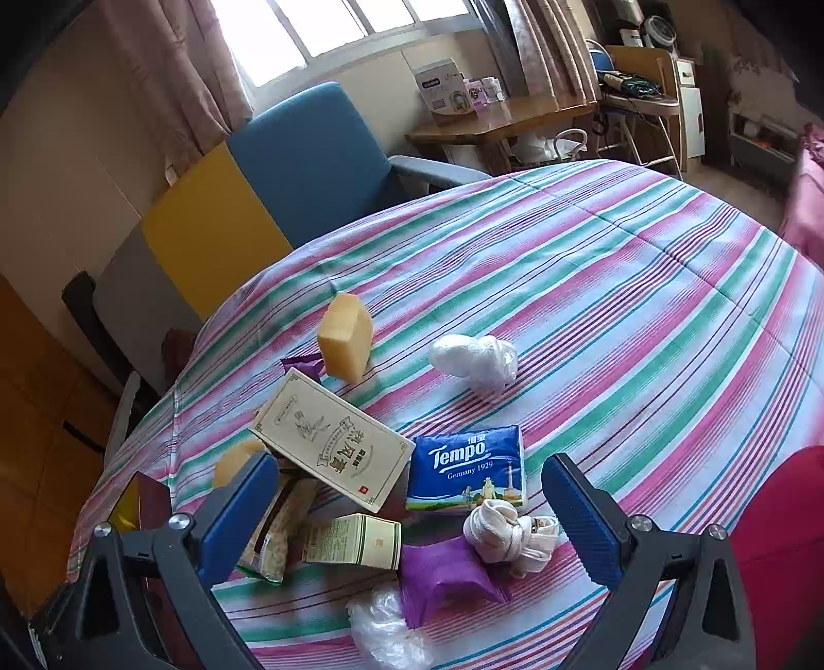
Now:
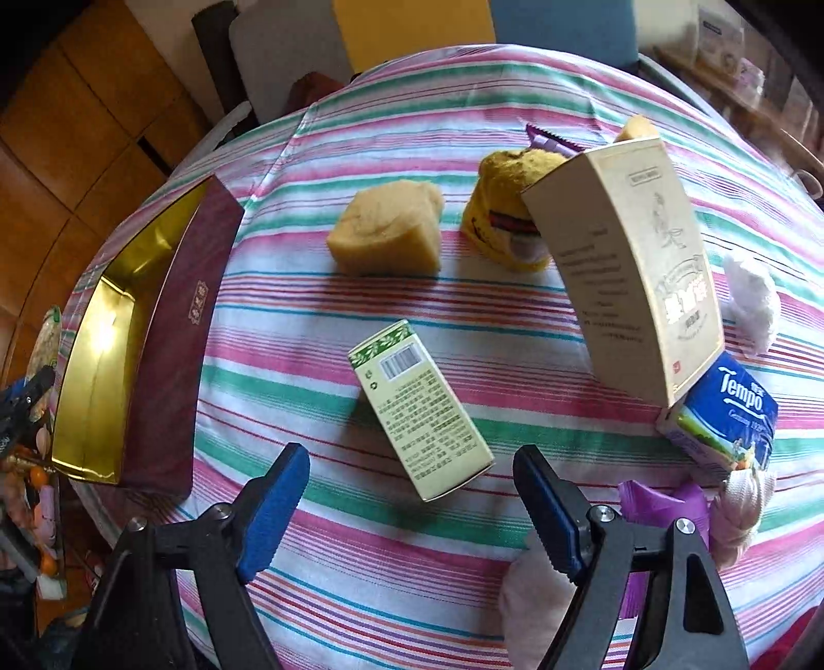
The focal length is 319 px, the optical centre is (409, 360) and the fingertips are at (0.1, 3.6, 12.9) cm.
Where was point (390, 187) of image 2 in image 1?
[238, 445]
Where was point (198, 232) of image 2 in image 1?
[147, 511]
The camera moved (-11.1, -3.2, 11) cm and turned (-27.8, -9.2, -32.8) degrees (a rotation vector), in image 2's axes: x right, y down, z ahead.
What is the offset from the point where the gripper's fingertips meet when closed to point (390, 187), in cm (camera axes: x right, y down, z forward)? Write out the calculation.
Same point in image 1: (238, 445)
Lens distortion: too large to triangulate
Depth by eye ≈ 18.2 cm
Right of the camera ≈ -1.2 cm
Down from the camera ≈ -11.1 cm
From the fingertips = (right, down, depth) - fingertips = (-1.2, -11.1, 18.2) - (0.1, 3.6, 12.9) = (-1.3, -14.7, 5.3) cm
Between the fingers? no
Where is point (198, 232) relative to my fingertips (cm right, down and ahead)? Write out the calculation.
Same point in image 1: (147, 511)
Lens distortion: too large to triangulate
Depth by eye ≈ 20.0 cm
Right of the camera ≈ -17.1 cm
Down from the camera ≈ -10.3 cm
From the fingertips = (right, down, depth) - fingertips = (-17.1, -10.3, 20.0) - (0.1, 3.6, 12.9) = (-17.2, -13.9, 7.1) cm
Between the fingers? no
